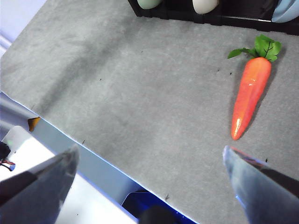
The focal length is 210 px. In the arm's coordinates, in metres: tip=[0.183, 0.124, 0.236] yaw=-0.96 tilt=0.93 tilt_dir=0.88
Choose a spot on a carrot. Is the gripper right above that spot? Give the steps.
Carrot: at (250, 100)
Where the gripper would land: (201, 199)
Gap right in the picture ≈ 0.094 m
Gap up in the picture ≈ 0.137 m
Picture right, in the arm's axes = (cos(yaw), sin(yaw)) = (cos(-0.96), sin(-0.96)) = (0.574, -0.819)
Picture up, in the arm's axes = (-sin(yaw), cos(yaw)) = (0.819, 0.574)
Move = gap right × picture right + gap up × picture up = 0.094 × (0.574, -0.819) + 0.137 × (0.819, 0.574) = (0.166, 0.002) m
Goal = tip + move = (0.183, 0.124) + (0.166, 0.002) = (0.349, 0.126) m
Length of the move = √(0.166² + 0.002²) = 0.166 m
Lined up (within 0.02 m)? 0.166 ≥ 0.02, so no
